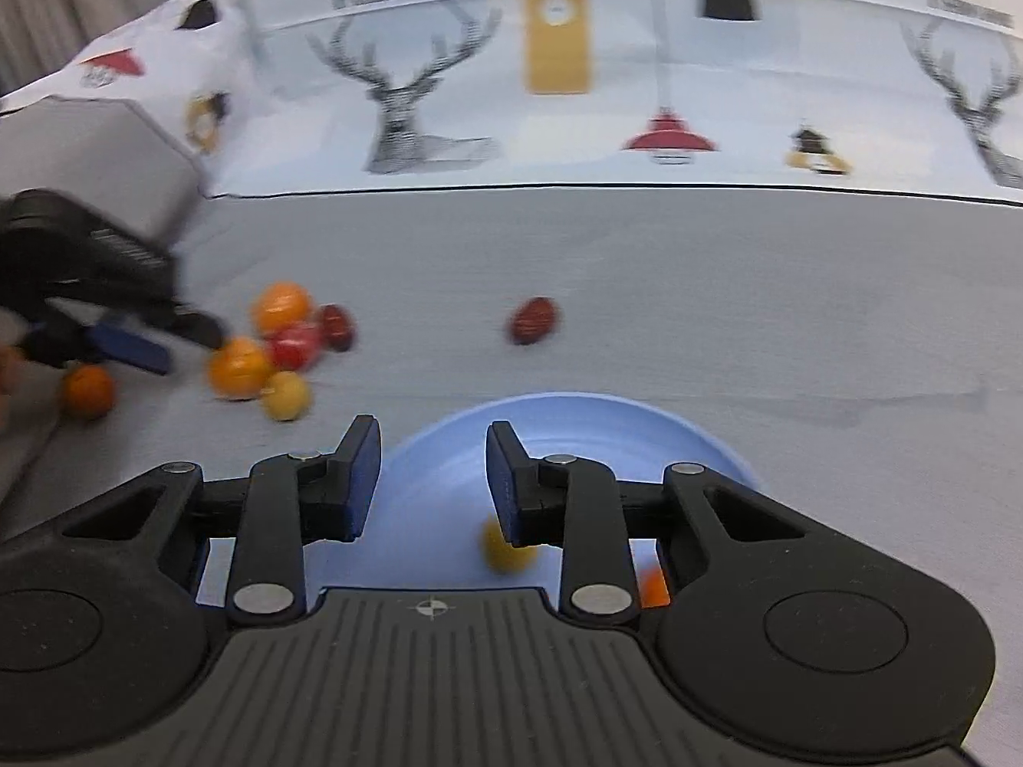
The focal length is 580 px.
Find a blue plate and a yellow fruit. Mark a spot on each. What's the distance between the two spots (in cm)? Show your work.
Blue plate: at (432, 506), depth ≈ 26.3 cm
Yellow fruit: at (287, 394), depth ≈ 31.9 cm
Offset across the image ≈ 9.4 cm
Depth offset = 31.9 - 26.3 = 5.6 cm
Total distance = √(offset across the image² + depth offset²) = √(9.4² + 5.6²) = 10.9 cm
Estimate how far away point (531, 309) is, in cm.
34.1
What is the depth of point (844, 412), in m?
0.247
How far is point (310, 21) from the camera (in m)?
0.553
